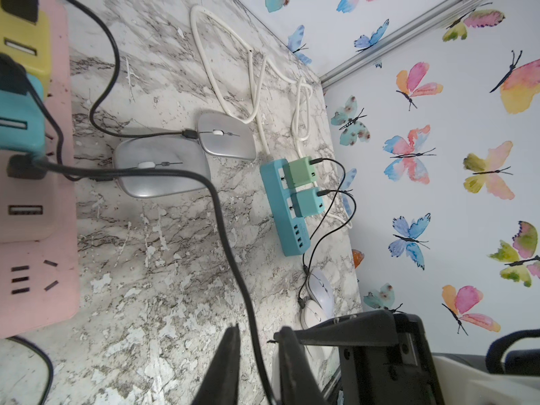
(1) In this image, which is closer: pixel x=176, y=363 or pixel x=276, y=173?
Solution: Pixel x=176, y=363.
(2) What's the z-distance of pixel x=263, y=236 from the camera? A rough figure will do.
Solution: Roughly 37 cm from the viewpoint.
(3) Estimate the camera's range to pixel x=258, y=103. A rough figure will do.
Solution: Roughly 39 cm.
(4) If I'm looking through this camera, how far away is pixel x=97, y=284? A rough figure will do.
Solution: I'd estimate 18 cm.
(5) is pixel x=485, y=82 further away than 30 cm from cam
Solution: Yep
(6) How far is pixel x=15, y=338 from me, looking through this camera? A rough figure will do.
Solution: Approximately 14 cm.
